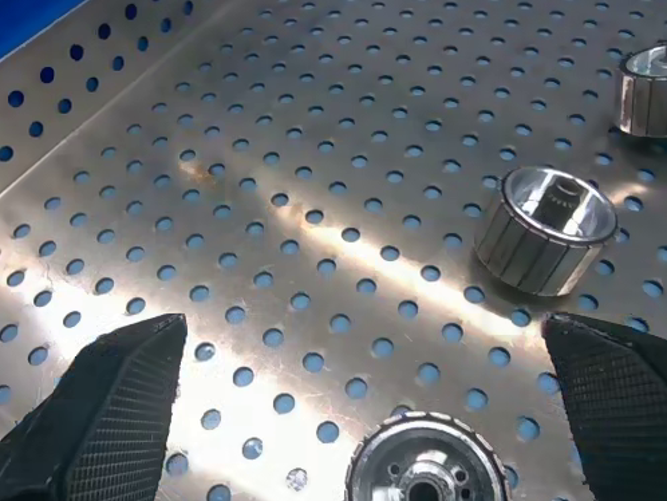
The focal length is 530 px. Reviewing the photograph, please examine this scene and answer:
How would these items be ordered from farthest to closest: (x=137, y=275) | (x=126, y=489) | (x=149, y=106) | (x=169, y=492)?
(x=149, y=106), (x=137, y=275), (x=169, y=492), (x=126, y=489)

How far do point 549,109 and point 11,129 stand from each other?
22.7cm

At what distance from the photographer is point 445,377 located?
0.169 m

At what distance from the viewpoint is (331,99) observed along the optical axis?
0.245 m

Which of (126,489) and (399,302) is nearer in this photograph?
(126,489)

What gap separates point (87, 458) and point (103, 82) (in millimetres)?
221

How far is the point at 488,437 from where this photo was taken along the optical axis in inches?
6.19

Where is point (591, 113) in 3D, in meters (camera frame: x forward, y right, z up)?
(0.236, 0.111, 0.059)

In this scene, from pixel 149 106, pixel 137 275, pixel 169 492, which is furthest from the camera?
pixel 149 106

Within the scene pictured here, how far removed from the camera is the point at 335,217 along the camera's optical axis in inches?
8.10

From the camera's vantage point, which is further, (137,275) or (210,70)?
(210,70)

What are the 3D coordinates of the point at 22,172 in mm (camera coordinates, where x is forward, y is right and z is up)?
(221, -134, 34)

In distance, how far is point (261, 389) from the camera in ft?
0.550

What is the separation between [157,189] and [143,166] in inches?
0.61

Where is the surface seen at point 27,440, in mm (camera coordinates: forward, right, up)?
(59, -36, -22)

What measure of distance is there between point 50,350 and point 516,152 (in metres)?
0.195

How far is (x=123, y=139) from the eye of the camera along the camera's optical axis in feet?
0.767

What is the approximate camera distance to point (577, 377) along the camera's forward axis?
9.3 centimetres

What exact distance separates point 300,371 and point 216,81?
0.508ft

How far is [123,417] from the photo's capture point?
6.9 centimetres

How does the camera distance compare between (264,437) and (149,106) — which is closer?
(264,437)

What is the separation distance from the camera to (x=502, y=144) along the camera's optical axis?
22.7 centimetres

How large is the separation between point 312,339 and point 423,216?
0.216 feet
